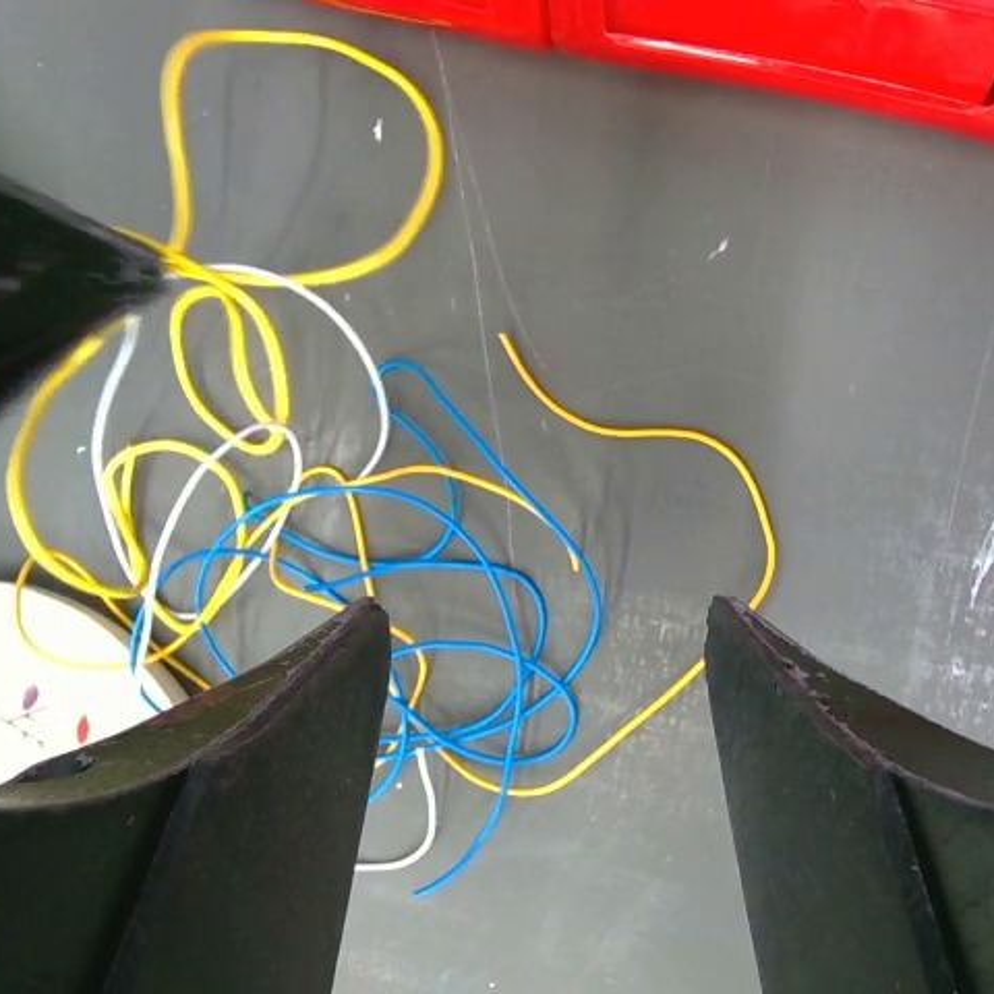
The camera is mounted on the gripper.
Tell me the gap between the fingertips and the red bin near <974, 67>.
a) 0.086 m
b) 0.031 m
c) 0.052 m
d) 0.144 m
d)
